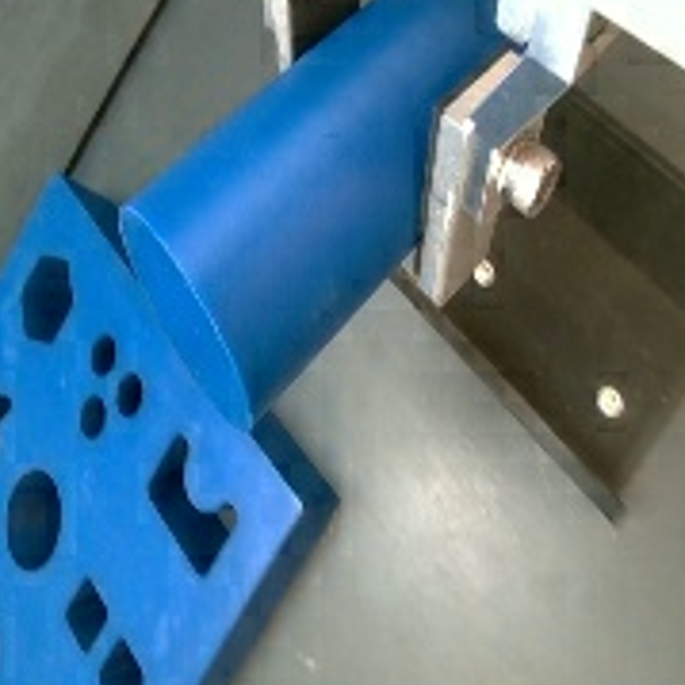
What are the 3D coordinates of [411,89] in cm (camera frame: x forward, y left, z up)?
(13.0, -1.5, 4.2)

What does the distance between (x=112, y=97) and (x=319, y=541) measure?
27.7 centimetres

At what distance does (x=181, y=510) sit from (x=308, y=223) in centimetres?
24.3

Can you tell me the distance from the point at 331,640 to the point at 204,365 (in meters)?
0.236

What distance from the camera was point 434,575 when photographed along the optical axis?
1.016 feet

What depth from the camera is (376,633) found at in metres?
0.317

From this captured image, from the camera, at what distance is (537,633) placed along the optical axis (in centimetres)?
28.9

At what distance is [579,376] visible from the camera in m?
0.287

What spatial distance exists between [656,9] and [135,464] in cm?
30.4

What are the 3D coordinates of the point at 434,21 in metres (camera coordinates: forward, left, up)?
(0.136, -0.021, 0.056)

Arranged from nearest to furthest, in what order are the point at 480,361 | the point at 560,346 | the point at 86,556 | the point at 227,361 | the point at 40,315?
the point at 227,361 < the point at 480,361 < the point at 560,346 < the point at 86,556 < the point at 40,315

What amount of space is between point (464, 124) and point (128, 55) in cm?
36.9

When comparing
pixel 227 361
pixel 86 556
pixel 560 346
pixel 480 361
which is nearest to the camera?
pixel 227 361

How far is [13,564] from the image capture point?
0.345m

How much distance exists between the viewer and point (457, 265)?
0.450 feet

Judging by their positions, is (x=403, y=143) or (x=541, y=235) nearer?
(x=403, y=143)

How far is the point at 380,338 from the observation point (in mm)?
333

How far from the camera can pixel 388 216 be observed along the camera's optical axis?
129 mm

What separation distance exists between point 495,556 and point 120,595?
0.637ft

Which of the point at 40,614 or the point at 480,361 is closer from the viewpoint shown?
the point at 480,361

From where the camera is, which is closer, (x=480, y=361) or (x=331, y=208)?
(x=331, y=208)

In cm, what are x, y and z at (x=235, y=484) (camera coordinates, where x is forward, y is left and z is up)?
(29.9, 5.3, -5.3)

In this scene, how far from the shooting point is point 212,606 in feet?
0.974
